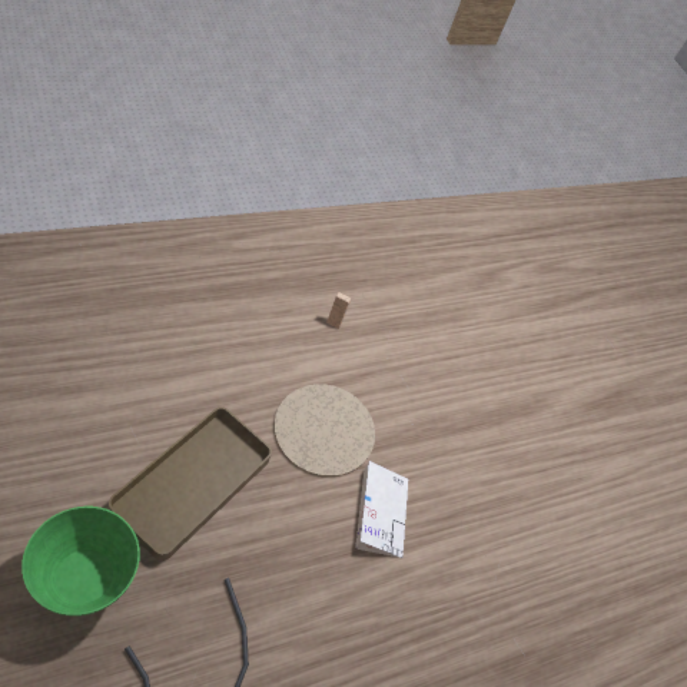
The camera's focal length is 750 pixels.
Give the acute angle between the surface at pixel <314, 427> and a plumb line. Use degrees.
~90 degrees.
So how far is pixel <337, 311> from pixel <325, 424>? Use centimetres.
~13.1 cm.
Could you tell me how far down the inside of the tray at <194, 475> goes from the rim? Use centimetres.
~1.5 cm.
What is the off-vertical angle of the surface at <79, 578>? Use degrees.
~90 degrees.
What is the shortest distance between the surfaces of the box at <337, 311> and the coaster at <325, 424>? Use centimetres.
~7.8 cm.
